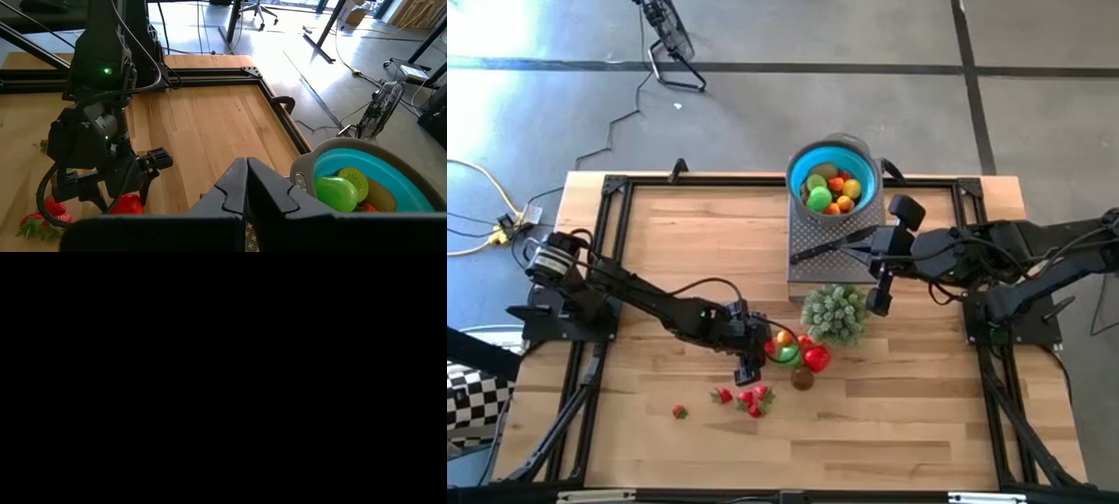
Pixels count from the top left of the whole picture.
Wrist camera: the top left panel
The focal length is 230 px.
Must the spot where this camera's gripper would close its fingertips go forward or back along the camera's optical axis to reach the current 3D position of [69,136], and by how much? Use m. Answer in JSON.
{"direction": "forward", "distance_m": 0.146}

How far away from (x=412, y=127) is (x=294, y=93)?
4.313 ft

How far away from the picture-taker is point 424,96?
2.87 metres

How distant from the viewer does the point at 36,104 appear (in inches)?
21.10

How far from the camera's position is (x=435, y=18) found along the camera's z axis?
4.61 meters

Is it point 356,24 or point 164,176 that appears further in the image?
point 356,24

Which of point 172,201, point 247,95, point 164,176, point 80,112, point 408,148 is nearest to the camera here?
point 80,112

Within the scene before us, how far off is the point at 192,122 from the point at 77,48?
34.1 centimetres

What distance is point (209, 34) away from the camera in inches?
111.37

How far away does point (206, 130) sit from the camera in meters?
0.59

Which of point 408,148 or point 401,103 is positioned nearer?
point 408,148

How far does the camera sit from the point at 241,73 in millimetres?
794

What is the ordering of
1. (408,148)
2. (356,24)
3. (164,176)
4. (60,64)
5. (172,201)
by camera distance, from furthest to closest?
(356,24)
(408,148)
(60,64)
(164,176)
(172,201)

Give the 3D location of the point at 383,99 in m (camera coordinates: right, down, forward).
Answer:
(1.194, -0.198, 1.728)

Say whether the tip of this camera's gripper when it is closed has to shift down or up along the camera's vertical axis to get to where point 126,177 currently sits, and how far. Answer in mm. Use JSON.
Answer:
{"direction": "down", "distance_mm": 54}

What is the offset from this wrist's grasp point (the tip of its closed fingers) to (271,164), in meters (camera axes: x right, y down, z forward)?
(0.096, 0.077, 0.453)

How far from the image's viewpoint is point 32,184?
1.350ft

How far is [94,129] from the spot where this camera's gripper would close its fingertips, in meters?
0.22

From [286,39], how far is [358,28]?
2.04 meters

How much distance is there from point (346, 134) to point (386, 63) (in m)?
2.00

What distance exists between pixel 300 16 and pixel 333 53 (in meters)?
1.33

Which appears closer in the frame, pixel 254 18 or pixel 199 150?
pixel 199 150

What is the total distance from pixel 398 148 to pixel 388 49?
2606 mm

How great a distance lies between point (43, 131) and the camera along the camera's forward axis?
0.49m

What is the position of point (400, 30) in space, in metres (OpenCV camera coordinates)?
(3.705, -2.041, 4.808)

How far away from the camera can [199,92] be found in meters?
0.69

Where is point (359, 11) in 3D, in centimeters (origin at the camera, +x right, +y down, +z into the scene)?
(248.7, -216.0, 424.6)
